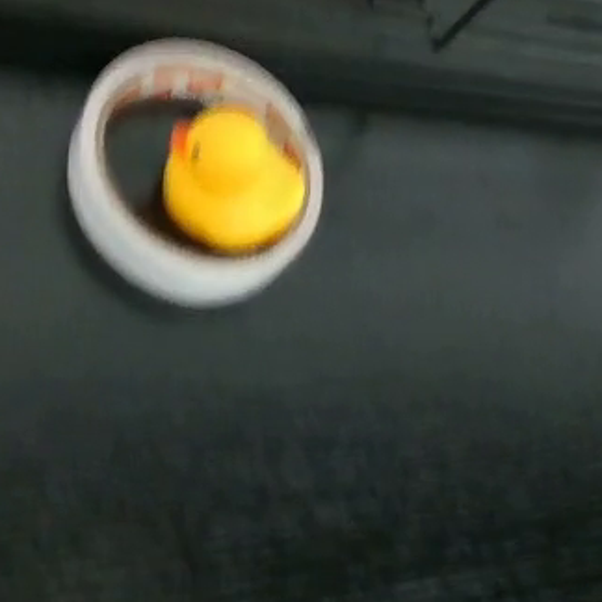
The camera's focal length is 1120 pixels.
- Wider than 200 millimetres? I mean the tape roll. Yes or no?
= no
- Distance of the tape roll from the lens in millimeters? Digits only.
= 407
